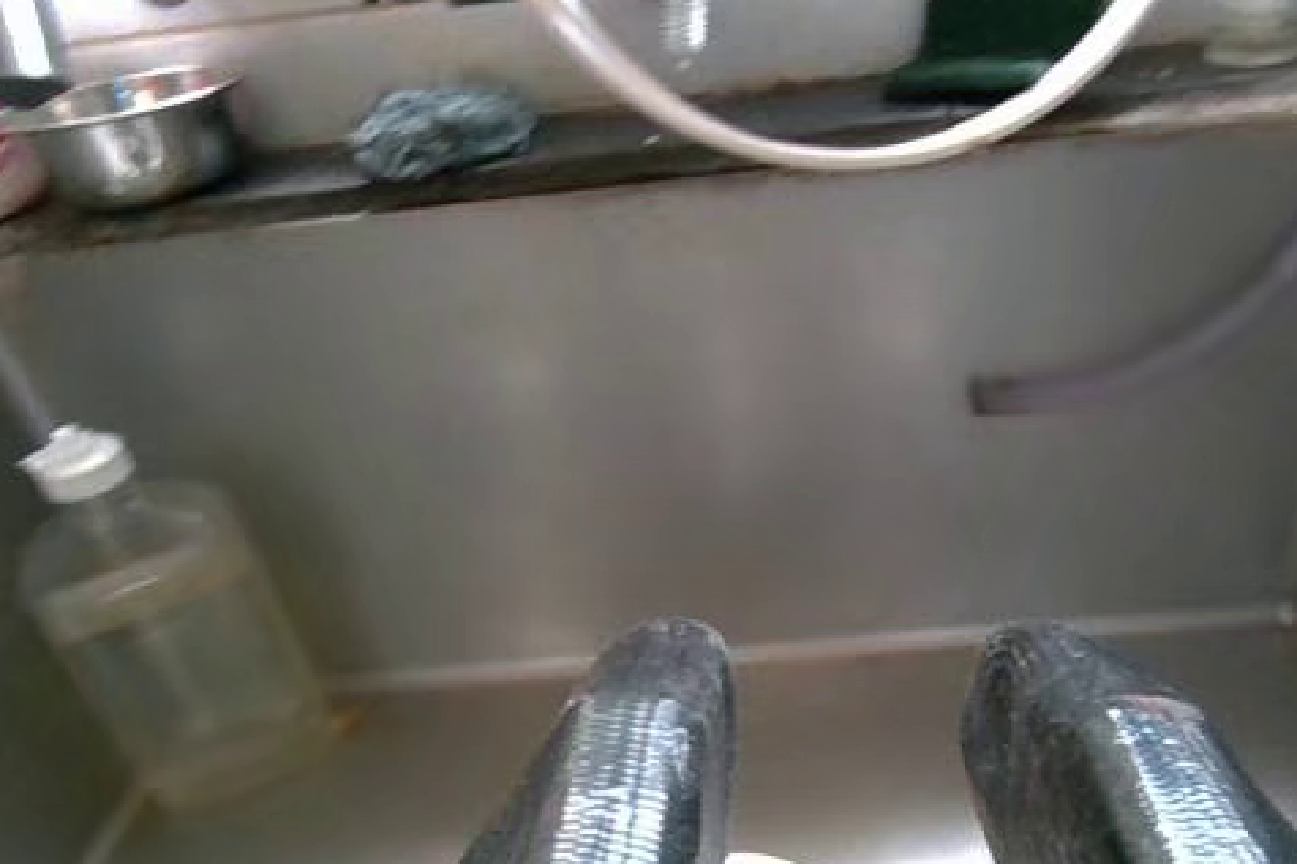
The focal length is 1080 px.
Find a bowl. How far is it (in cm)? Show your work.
Location: (134, 140)
Edges: (44, 159), (234, 121)
Size in pixels = √((234 − 44)² + (159 − 121)²) = 194 px
Real size ≈ 6.9 cm
Distance = focal length × real size / size in pixels = 1080 × 6.9 / 194 = 38.4 cm
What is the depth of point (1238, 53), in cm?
37.6
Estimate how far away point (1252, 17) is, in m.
0.367
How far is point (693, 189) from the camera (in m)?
0.382
